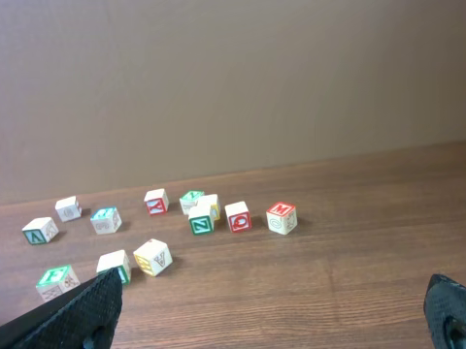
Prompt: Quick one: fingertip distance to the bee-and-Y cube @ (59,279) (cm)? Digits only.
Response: 37.3

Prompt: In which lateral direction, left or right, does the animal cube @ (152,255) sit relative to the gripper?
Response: left

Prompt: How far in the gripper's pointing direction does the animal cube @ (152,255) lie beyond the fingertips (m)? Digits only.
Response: 0.232

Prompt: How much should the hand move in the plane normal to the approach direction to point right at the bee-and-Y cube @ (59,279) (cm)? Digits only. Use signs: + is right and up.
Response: [-24.9, -19.0]

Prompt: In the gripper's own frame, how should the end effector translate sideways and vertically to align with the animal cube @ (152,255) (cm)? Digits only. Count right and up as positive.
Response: [-14.8, -17.8]

